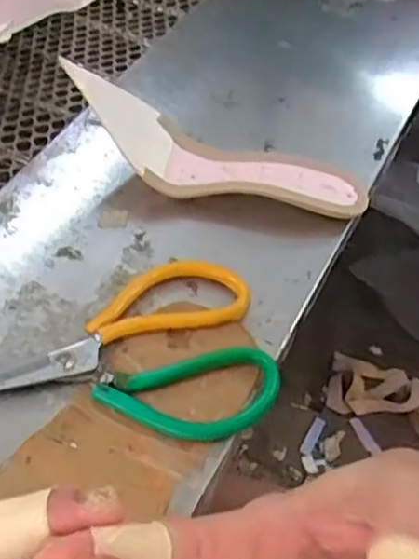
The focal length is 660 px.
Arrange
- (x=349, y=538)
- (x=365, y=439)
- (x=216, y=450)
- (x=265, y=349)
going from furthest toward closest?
1. (x=365, y=439)
2. (x=265, y=349)
3. (x=216, y=450)
4. (x=349, y=538)

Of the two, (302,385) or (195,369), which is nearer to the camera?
(195,369)

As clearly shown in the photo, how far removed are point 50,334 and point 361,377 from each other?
0.906m

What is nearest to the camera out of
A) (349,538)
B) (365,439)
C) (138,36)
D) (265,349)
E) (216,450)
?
(349,538)

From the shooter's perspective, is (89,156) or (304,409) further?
(304,409)

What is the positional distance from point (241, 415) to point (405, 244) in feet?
3.528

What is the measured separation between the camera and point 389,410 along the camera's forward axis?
1.177m

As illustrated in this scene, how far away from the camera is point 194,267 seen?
42.6cm

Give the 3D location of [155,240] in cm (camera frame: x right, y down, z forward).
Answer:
(-3.8, -2.7, 45.3)

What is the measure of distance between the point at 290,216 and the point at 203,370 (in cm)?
14.4

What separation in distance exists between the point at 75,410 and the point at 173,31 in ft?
1.363

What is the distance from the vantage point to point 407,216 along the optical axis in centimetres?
103.6

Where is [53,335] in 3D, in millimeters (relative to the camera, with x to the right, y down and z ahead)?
(-96, 35, 402)

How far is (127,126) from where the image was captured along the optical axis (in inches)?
18.63

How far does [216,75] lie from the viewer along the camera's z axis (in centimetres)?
57.3

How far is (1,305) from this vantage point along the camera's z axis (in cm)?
41.1

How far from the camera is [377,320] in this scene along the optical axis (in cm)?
128.4

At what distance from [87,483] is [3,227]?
0.632ft

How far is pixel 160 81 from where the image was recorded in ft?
1.867

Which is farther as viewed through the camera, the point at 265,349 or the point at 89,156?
the point at 89,156

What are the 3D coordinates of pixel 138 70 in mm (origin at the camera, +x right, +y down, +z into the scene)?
(-64, -187, 582)

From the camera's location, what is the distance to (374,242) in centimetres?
137.4

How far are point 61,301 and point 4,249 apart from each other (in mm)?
58
